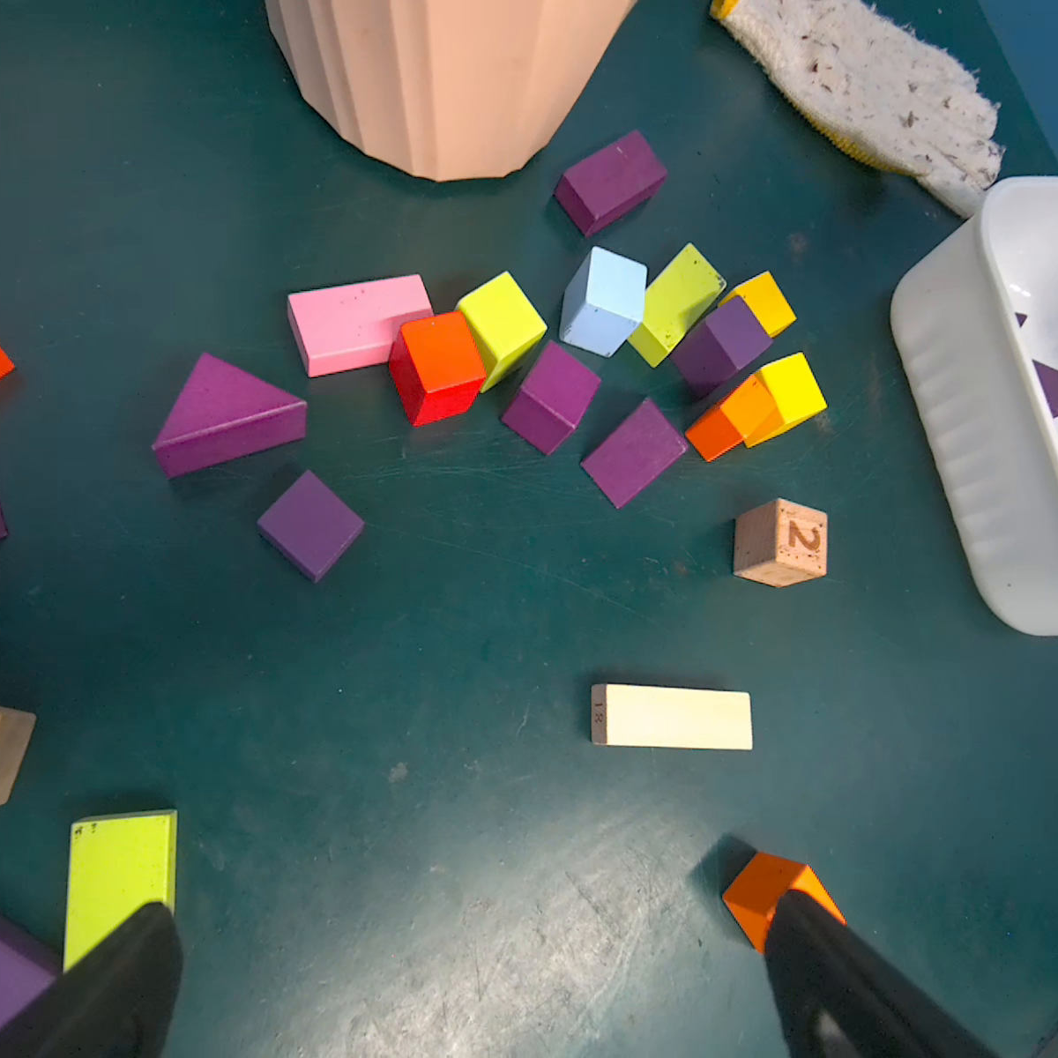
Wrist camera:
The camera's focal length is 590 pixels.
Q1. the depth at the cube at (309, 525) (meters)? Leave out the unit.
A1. 0.231

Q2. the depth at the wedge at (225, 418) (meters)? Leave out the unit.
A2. 0.216

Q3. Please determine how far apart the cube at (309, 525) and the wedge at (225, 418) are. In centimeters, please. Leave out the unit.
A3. 4.7

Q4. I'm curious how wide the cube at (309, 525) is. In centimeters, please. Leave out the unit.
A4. 3.2

